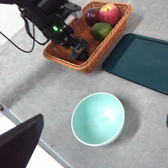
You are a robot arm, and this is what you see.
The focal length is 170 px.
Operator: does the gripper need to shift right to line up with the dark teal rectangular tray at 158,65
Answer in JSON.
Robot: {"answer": true}
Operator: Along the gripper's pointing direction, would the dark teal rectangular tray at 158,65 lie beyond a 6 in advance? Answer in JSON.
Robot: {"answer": true}
